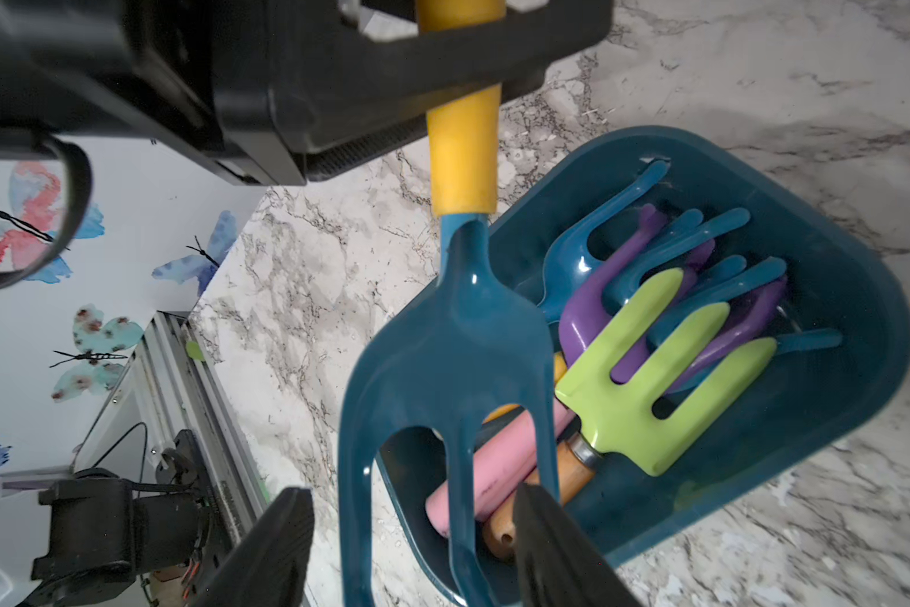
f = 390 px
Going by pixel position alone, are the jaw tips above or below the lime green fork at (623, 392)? below
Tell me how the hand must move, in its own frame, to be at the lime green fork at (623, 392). right: 4.7 in; down: 2.0 in; forward: 4.1 in
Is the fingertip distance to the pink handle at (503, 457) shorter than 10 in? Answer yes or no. yes
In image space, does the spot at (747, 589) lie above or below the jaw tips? below
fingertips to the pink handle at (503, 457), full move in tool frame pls right: 2.3 in; down: 3.7 in; forward: 3.9 in
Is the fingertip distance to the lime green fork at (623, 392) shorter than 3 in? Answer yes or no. no
